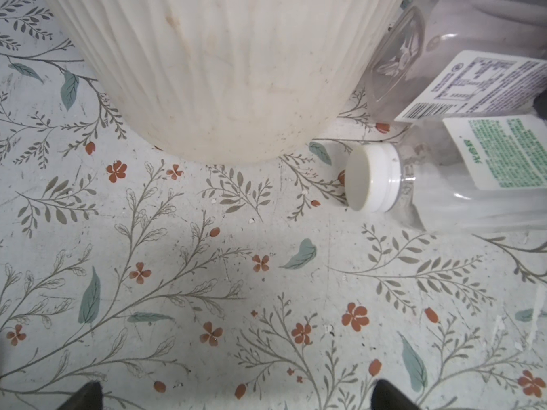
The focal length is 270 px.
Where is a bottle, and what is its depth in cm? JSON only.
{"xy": [411, 178], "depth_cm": 16.3}
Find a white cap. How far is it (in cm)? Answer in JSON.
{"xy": [373, 170], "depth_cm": 16.2}
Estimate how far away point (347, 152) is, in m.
0.208
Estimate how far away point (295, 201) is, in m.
0.198
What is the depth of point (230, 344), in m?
0.172
